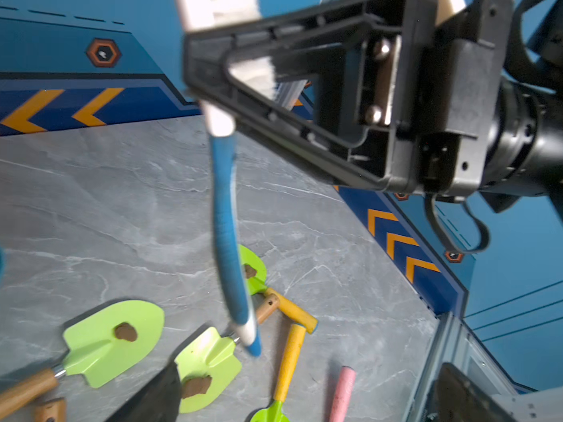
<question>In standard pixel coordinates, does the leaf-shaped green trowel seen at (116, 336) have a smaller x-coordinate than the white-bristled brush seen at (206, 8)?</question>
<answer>yes</answer>
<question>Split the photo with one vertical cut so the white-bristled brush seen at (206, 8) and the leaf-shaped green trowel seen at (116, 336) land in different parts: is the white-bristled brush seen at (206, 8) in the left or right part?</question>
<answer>right</answer>
